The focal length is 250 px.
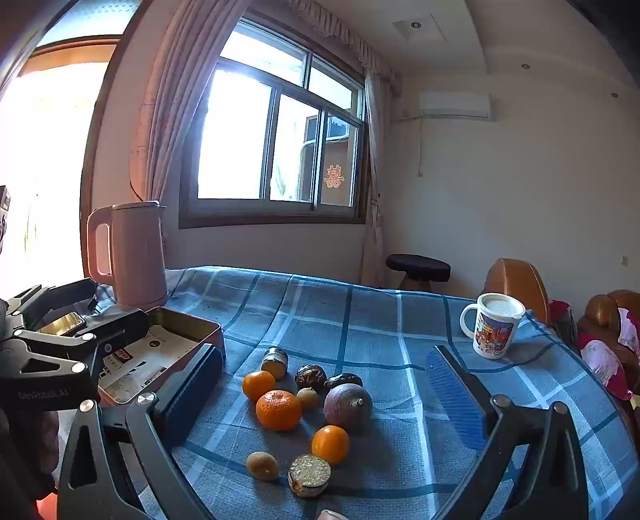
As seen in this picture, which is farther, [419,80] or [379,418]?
[419,80]

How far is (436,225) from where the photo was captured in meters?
2.28

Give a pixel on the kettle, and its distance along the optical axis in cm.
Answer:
(132, 256), 39.2 cm

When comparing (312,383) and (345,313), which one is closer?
(312,383)

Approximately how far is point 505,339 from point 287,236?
154.8 centimetres

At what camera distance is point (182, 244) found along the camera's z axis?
3.701 ft

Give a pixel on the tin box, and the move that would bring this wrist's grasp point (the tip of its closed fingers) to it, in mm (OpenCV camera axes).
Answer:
(160, 348), offset (-254, 77, 181)

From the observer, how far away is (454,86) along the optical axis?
1.76 meters

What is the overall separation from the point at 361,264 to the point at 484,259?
1.29m

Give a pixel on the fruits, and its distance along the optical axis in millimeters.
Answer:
(281, 411), 208 millimeters

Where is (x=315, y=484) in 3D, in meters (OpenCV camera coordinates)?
(-0.006, 0.158, 0.136)

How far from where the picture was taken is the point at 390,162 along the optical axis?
245.9 centimetres

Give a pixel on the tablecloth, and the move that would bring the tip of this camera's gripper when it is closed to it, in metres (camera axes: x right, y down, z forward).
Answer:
[360, 320], offset (0.070, 0.049, 0.326)

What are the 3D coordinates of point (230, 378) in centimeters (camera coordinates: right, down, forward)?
(-12.0, 13.4, 28.3)

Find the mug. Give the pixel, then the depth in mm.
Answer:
(494, 326), 331 mm

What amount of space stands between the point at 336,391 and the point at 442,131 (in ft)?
8.86

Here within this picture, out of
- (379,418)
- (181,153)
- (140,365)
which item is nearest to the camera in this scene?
(379,418)

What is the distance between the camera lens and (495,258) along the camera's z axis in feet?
6.36

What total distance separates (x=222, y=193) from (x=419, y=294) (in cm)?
129.6

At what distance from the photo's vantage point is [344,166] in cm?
223.7

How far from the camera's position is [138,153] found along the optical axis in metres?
0.76

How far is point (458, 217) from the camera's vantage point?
212.2 cm
